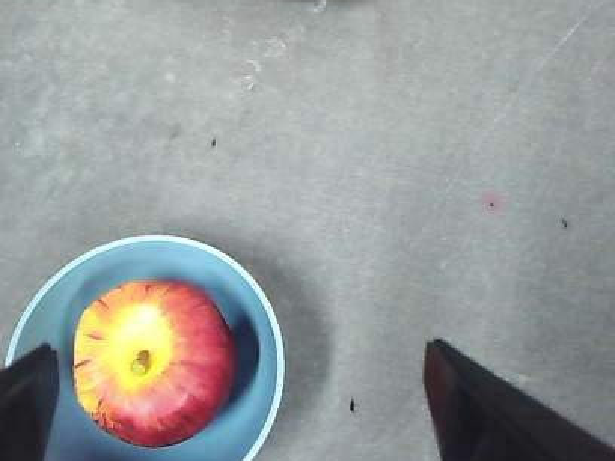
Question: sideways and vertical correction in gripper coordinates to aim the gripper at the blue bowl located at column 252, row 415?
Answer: right by 0.004 m; down by 0.126 m

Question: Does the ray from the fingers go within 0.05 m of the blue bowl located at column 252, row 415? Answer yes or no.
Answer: no

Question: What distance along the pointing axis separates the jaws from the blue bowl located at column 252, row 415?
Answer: approximately 0.144 m

